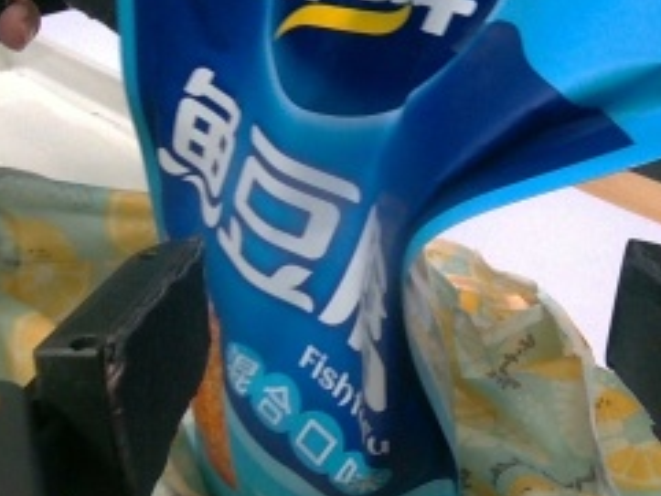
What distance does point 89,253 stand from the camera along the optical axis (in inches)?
9.70

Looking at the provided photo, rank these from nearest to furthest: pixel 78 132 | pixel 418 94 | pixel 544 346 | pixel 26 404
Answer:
pixel 26 404, pixel 418 94, pixel 544 346, pixel 78 132

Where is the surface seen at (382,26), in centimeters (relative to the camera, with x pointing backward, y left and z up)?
(-12.3, -1.1, 4.6)

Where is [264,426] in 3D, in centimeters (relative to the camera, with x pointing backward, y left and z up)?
(-15.9, 1.7, -4.7)

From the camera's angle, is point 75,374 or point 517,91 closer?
point 75,374

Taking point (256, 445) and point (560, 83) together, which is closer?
point (560, 83)

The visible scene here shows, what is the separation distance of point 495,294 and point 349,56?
0.16 meters

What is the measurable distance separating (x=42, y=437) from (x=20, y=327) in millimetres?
164

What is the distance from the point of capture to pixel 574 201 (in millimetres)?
402

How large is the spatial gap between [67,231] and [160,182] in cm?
6.5

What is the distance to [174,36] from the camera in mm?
171

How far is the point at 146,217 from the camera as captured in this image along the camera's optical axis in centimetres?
25.1

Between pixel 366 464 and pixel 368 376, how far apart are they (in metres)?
0.02

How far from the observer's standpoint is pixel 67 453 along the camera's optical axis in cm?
7.0

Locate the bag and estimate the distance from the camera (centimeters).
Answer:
(346, 250), 13.8 centimeters

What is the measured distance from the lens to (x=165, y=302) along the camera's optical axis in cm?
8.4

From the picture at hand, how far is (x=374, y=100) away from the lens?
0.417 feet

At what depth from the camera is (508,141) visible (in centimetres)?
9.7
